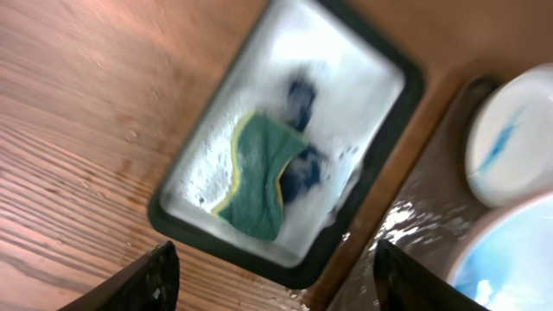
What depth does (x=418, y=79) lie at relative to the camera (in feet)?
1.04

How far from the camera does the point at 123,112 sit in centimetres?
25.8

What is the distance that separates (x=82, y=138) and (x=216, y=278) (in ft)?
0.63

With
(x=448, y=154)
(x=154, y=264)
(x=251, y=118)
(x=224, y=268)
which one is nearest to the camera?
(x=154, y=264)

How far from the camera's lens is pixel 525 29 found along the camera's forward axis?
1.220 feet

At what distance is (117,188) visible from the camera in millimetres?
266

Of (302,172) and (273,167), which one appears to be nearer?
(273,167)

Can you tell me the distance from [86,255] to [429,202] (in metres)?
0.39

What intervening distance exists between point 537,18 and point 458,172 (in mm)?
233

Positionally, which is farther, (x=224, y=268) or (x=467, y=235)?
(x=467, y=235)

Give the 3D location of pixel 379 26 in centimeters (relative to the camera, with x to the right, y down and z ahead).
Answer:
(11.5, -14.6, 31.4)

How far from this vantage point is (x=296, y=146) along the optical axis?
276 millimetres

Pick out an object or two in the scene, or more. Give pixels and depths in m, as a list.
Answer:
- teal sponge [259,174]: 0.270 m
- small dark-rimmed tray [173,219]: 0.277 m

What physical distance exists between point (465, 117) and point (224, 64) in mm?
311

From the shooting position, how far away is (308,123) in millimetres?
301

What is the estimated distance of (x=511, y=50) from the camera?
0.37 metres

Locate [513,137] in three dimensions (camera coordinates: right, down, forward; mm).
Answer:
(324, -25, 379)

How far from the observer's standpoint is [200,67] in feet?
0.89
